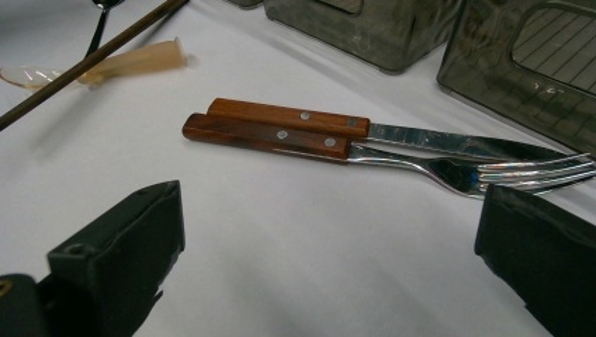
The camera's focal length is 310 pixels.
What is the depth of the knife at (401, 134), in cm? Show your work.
Physical span ≈ 18.6 cm
Edges: (209, 105), (557, 158)
Span in the image = sqrt((557 - 209)^2 + (158 - 105)^2) = 352 px
Distance = focal length * physical span / span in the image = 310 * 18.6 / 352 = 16.4 cm
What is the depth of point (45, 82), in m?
0.233
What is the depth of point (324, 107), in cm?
19.3
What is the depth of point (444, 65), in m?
0.185
